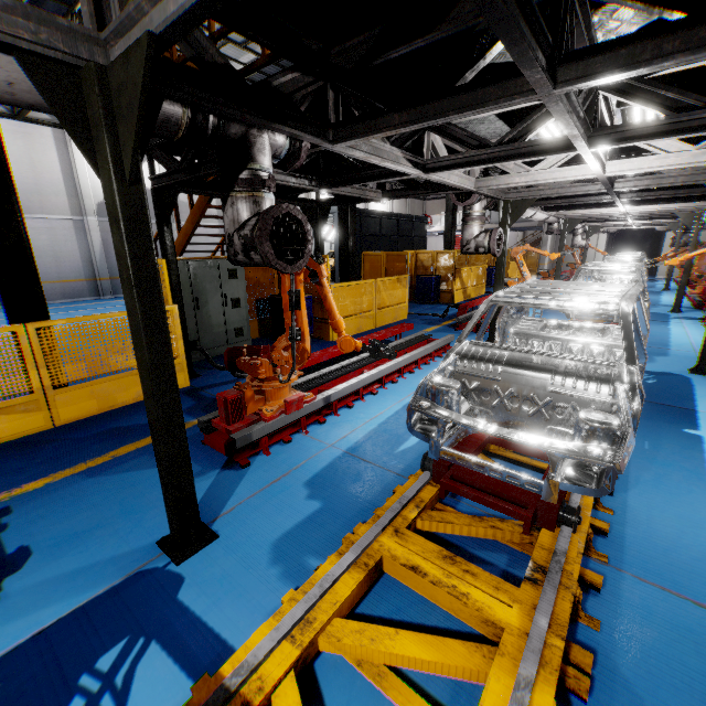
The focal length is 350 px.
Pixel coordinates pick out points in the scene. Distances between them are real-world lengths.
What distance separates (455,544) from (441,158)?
186 inches

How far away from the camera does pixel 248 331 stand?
8.91 metres

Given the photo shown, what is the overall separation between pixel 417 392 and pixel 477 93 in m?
2.52

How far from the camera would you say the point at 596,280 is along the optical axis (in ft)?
51.2

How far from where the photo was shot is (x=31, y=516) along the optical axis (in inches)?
131

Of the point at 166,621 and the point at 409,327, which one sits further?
the point at 409,327

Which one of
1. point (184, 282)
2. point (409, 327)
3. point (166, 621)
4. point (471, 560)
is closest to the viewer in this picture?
point (166, 621)

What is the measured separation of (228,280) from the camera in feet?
27.1

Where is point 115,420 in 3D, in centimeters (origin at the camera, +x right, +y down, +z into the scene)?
(-351, 100, 521)

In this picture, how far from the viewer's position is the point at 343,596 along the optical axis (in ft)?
7.52

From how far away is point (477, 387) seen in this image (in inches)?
148

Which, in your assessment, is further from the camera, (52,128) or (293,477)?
(52,128)

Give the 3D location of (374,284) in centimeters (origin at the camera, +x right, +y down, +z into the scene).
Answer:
(65, -207, 1061)

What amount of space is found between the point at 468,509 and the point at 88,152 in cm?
399

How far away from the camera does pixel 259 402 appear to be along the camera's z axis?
4.45 meters

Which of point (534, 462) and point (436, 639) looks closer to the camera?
point (436, 639)

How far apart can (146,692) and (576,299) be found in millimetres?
4681

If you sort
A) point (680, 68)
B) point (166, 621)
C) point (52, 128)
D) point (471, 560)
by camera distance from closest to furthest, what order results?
point (166, 621)
point (471, 560)
point (680, 68)
point (52, 128)

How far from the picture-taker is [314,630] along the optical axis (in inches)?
82.2

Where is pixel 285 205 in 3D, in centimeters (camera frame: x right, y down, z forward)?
(-59, -127, 305)

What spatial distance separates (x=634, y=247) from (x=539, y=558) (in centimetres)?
4063

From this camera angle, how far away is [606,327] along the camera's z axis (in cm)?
568

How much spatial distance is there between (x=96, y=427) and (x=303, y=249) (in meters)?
4.13
